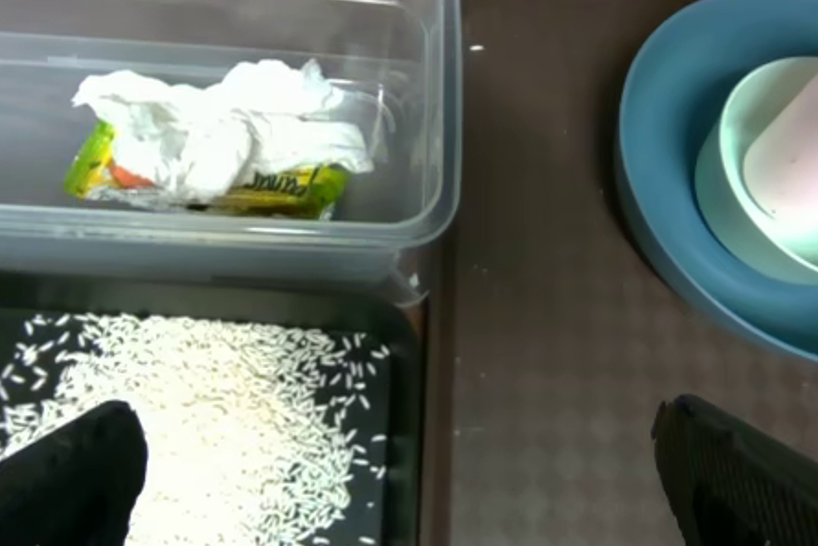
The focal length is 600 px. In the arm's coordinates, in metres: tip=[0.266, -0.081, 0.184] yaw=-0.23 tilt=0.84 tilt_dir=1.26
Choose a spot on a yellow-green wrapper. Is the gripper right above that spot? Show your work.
Yellow-green wrapper: pixel (271, 190)
Going straight down, the gripper lands at: (354, 446)
Gap right in the image ≈ -0.043 m
Gap up in the image ≈ 0.111 m
Image right, in the arm's axes = (cos(yaw), sin(yaw)) = (cos(-0.23), sin(-0.23)) = (0.974, -0.228)
Image up, in the arm's axes = (-sin(yaw), cos(yaw)) = (0.228, 0.974)
Move = gap right * image right + gap up * image up = -0.043 * (0.974, -0.228) + 0.111 * (0.228, 0.974) = (-0.017, 0.118) m
New position = tip + move = (0.266, -0.081) + (-0.017, 0.118) = (0.249, 0.037) m
Length of the move = sqrt((-0.017)^2 + 0.118^2) = 0.119 m
Lined up (within 0.02 m)? 0.119 >= 0.02, so no
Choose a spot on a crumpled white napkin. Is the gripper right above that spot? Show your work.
Crumpled white napkin: pixel (227, 120)
Going straight down, the gripper lands at: (354, 446)
Gap right in the image ≈ -0.066 m
Gap up in the image ≈ 0.140 m
Image right, in the arm's axes = (cos(yaw), sin(yaw)) = (cos(-0.23), sin(-0.23)) = (0.974, -0.228)
Image up, in the arm's axes = (-sin(yaw), cos(yaw)) = (0.228, 0.974)
Move = gap right * image right + gap up * image up = -0.066 * (0.974, -0.228) + 0.140 * (0.228, 0.974) = (-0.032, 0.151) m
New position = tip + move = (0.266, -0.081) + (-0.032, 0.151) = (0.234, 0.070) m
Length of the move = sqrt((-0.032)^2 + 0.151^2) = 0.154 m
Lined up (within 0.02 m)? 0.154 >= 0.02, so no
